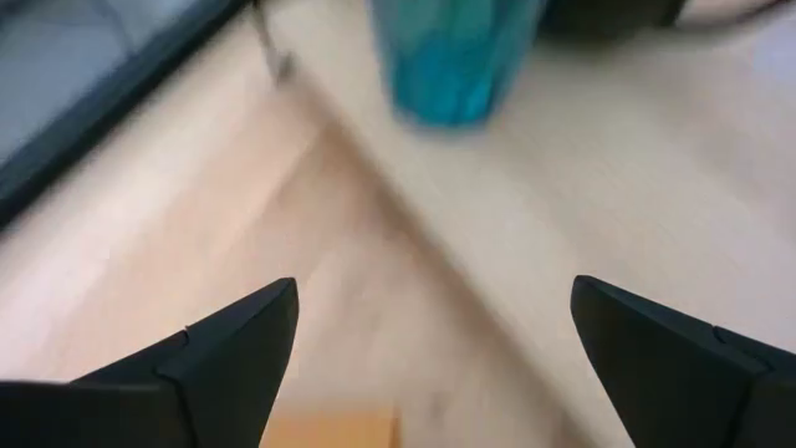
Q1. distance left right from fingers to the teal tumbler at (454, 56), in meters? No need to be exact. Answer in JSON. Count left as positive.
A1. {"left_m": -0.01}

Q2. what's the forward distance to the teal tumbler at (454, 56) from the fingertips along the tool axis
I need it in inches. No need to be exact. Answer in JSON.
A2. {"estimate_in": 3}

